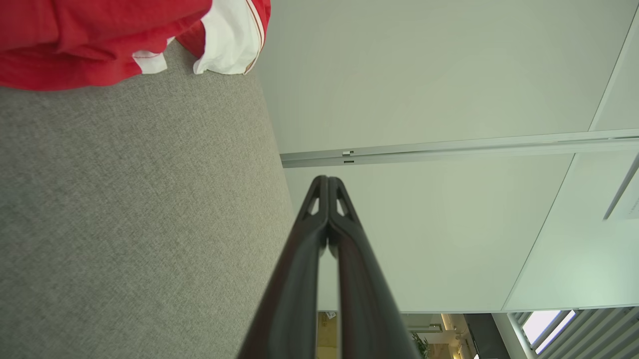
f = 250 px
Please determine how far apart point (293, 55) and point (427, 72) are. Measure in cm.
About 32.1 cm.

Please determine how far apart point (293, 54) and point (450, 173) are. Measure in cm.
About 56.1 cm.

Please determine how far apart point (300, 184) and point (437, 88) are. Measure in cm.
About 49.4 cm.

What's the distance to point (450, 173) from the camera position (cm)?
About 72.8 cm.

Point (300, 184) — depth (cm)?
About 83.4 cm.

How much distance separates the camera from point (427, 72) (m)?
About 0.572 m.

